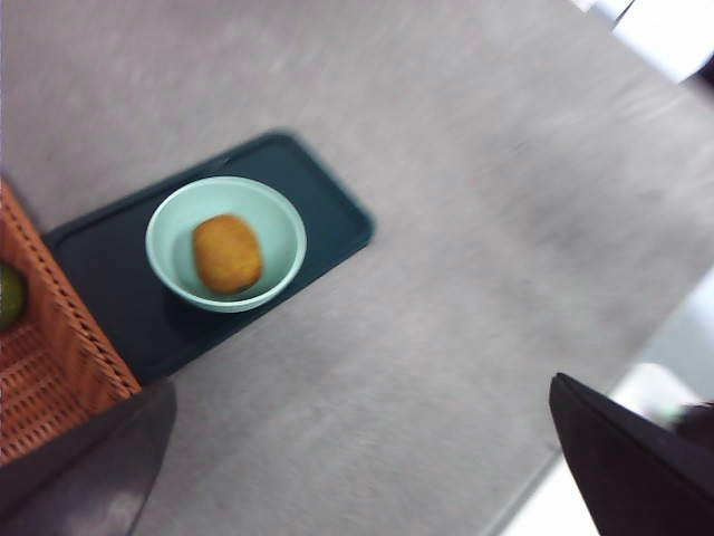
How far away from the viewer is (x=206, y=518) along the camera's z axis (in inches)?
14.40

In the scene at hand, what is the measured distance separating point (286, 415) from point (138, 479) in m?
0.316

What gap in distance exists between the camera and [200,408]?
400 millimetres

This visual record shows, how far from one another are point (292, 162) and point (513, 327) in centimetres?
28.3

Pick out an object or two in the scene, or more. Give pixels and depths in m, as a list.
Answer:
- green fruit [10,295]: 0.358 m
- basket [49,357]: 0.382 m

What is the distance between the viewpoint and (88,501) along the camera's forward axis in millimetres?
90

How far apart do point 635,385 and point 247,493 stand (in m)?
0.375

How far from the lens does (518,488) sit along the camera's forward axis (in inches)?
16.76

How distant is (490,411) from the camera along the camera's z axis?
45.3 cm

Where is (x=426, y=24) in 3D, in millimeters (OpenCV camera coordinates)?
(86, -342, 711)

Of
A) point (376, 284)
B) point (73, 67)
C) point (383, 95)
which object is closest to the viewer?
point (376, 284)

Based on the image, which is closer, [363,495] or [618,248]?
[363,495]

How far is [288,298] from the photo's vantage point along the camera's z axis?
46.3 cm

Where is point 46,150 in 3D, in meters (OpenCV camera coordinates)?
(-0.300, -0.111, 0.479)

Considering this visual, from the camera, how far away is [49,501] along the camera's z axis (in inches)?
3.18

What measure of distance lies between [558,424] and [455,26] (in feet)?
2.363

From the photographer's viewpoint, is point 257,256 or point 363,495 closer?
point 363,495

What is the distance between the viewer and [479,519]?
16.01 inches
